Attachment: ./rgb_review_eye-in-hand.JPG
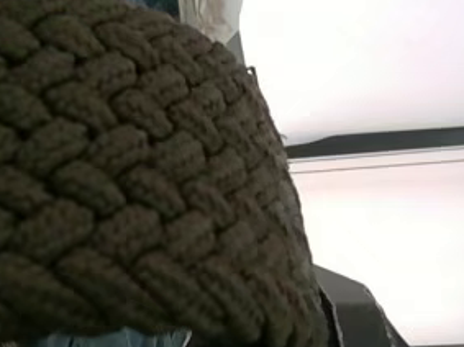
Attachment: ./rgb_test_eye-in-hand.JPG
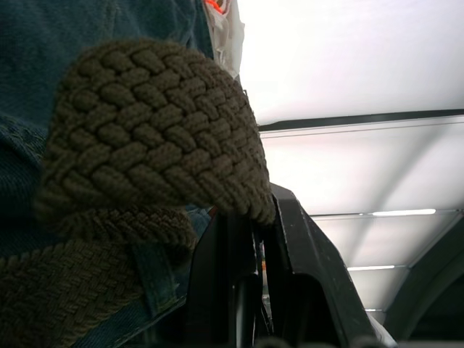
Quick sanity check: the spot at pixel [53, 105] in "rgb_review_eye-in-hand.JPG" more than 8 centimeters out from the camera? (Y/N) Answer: N
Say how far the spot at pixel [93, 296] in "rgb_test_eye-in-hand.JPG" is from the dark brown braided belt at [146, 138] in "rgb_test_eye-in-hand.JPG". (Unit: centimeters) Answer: Somewhere around 7 centimeters.
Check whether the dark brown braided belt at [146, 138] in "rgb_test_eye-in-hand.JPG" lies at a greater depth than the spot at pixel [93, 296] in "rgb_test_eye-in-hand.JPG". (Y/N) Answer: N
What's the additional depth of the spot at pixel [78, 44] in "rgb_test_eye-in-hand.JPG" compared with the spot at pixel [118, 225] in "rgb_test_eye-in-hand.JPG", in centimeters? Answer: My estimate is 7 centimeters.
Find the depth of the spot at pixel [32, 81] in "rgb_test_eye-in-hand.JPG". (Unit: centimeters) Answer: Somewhere near 12 centimeters.
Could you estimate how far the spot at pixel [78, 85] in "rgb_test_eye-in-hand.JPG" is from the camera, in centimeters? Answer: It's 6 centimeters away.
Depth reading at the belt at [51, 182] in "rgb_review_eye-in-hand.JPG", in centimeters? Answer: Close to 6 centimeters.
